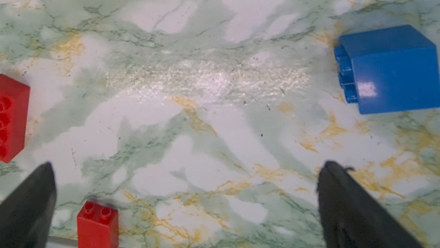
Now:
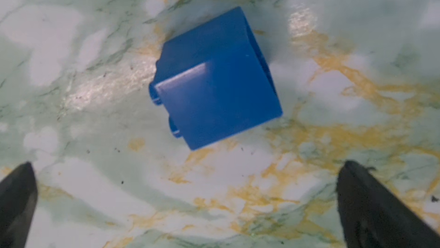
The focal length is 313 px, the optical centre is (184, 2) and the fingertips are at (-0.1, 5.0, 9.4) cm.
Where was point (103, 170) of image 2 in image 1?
[250, 121]
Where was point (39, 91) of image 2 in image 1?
[227, 45]
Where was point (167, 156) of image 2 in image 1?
[307, 124]
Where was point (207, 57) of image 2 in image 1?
[398, 49]
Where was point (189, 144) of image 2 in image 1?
[359, 112]
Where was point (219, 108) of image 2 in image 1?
[395, 88]
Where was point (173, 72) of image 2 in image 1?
[368, 51]
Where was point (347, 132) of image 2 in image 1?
out of view
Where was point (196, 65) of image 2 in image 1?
[388, 51]
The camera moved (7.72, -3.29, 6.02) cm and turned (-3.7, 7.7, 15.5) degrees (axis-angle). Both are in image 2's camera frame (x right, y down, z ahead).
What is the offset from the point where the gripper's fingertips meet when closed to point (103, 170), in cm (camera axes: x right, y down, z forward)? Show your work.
In image 1: (250, 121)
Lens distortion: small
Without the rotation = (250, 121) rotated by (3.7, -7.7, -15.5) degrees = (232, 81)
Disparity in x = 232 − 103 = 129 px
Pixels from centre = 232 − 184 = 48 px
Depth = (focal length × move right − pixels from centre × move ahead) / disparity = (313 × 7.72 − 48 × 6.02) / 129 = (2416.36 − 288.96) / 129 = 2127.4 / 129 = 16.5 cm
Right of the camera ≈ -4.3 cm
Down from the camera ≈ 8.4 cm
From the fingertips = (right, down, depth) − fingertips = (-4.3, 8.4, 16.5) − (-0.1, 5.0, 9.4) = (-4.2, 3.4, 7.1) cm
Between the fingers? no
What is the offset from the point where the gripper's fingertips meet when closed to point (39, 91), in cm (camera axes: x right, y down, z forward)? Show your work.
In image 1: (227, 45)
Lens distortion: small
Without the rotation = (227, 45) rotated by (3.7, -7.7, -15.5) degrees = (192, 17)
Disparity in x = 192 − 39 = 153 px
Pixels from centre = 192 − 184 = 8 px
Depth = (focal length × move right − pixels from centre × move ahead) / disparity = (313 × 7.72 − 8 × 6.02) / 153 = (2416.36 − 48.16) / 153 = 2368.2 / 153 = 15.5 cm
Right of the camera ≈ -7.2 cm
Down from the camera ≈ 4.2 cm
From the fingertips = (right, down, depth) − fingertips = (-7.2, 4.2, 15.5) − (-0.1, 5.0, 9.4) = (-7.1, -0.8, 6.1) cm
Between the fingers? no
